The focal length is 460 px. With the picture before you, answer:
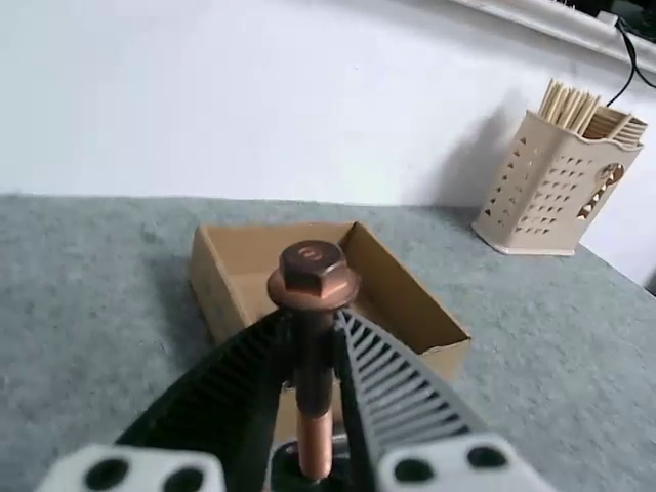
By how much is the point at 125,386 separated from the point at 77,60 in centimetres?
25.9

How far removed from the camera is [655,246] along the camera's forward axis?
959 mm

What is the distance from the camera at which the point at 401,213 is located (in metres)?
0.59

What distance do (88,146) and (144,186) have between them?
6.1 cm

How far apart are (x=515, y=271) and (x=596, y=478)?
266mm

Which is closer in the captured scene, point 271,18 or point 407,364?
point 407,364

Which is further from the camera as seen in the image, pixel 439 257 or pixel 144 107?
pixel 439 257

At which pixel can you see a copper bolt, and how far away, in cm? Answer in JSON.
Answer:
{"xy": [313, 275], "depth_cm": 11.1}

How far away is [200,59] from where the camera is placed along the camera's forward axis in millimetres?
405

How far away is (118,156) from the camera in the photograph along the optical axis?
42.4cm

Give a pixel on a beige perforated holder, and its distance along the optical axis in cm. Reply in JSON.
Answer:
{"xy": [559, 183], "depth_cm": 53.4}

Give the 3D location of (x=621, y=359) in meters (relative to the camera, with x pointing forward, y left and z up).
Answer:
(0.437, -0.277, -0.106)

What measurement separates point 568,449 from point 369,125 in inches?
14.19

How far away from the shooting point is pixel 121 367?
282 millimetres

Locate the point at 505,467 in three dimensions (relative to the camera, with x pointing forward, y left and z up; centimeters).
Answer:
(7.3, -2.8, -3.5)

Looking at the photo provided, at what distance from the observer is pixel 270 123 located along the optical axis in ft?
1.53

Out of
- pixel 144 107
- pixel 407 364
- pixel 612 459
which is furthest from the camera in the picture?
pixel 144 107

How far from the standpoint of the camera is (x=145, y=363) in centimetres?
29.0

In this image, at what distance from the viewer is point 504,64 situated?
549 millimetres
